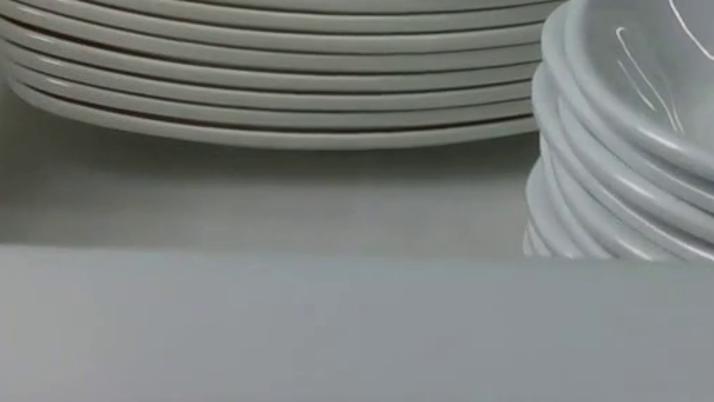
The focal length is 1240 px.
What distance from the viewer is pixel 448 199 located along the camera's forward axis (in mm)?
427

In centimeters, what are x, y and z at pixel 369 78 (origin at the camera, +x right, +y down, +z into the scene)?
(0.4, -3.9, 39.4)

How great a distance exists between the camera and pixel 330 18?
38.1 centimetres

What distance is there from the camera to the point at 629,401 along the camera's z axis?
13.3 cm

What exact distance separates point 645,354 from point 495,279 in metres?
0.020

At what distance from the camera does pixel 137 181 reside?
43.5cm

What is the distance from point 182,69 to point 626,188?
18.9 centimetres

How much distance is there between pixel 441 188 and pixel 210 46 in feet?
0.317

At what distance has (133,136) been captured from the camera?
1.498 ft

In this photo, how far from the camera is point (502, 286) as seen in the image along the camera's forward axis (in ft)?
0.480

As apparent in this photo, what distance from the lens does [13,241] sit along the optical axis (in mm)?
409

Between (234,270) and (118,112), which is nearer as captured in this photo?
(234,270)

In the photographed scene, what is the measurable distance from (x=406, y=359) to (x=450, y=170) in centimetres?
30.5

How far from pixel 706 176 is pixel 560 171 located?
0.038 m

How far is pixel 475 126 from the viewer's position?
410 mm

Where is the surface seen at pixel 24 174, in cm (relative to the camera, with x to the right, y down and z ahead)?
(-11.4, -0.9, 43.7)

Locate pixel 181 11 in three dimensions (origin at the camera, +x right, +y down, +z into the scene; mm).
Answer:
(-54, -58, 385)

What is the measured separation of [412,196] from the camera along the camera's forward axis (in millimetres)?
429

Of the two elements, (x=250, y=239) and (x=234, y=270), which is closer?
(x=234, y=270)
